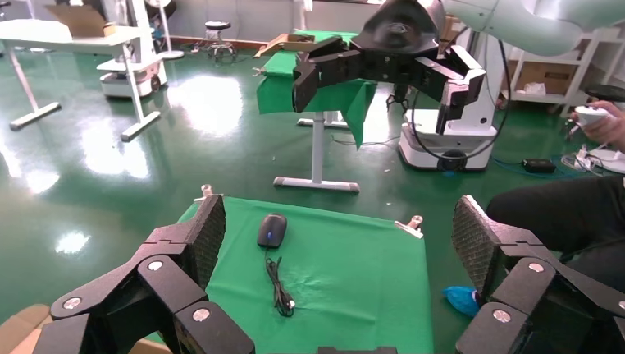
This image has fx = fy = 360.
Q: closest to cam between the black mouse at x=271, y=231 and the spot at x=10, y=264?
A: The black mouse at x=271, y=231
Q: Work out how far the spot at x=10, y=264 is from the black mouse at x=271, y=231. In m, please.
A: ~1.617m
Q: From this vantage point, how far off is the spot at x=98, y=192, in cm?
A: ~219.0cm
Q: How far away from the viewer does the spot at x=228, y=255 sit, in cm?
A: ~77.0cm
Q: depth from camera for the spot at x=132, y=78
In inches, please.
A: ~124.9in
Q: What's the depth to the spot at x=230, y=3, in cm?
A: ~541.3cm
